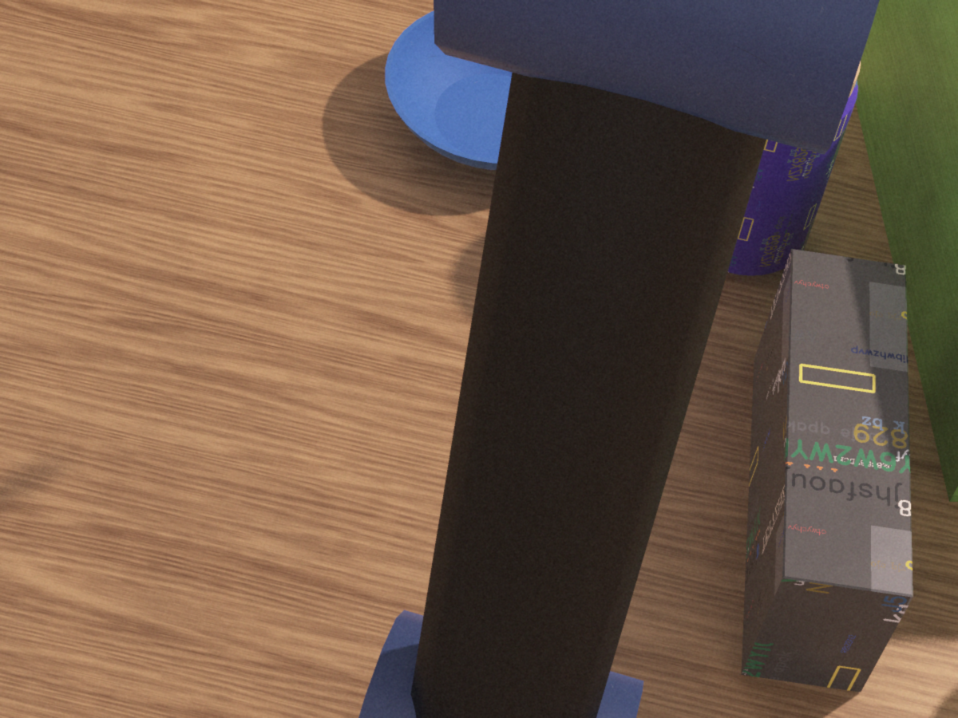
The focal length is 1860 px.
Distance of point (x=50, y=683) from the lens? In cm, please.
86.2 centimetres
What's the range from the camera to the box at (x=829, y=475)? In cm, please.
85.0 centimetres
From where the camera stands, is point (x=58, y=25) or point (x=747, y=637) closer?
point (x=747, y=637)
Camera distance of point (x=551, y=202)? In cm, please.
48.0 centimetres
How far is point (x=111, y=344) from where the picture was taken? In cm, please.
97.9 centimetres
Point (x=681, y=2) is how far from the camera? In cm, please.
41.4 centimetres
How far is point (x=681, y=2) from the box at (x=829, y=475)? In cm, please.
47.0 centimetres
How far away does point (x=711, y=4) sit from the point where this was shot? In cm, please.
41.3 centimetres
